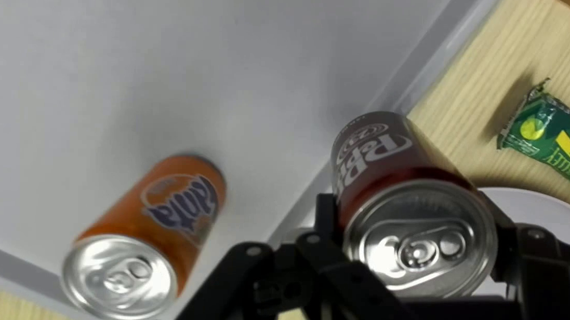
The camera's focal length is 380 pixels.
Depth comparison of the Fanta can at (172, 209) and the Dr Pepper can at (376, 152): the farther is the Fanta can.
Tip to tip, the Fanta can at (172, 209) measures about 4.5 inches.
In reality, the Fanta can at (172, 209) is 2.2 inches wide.
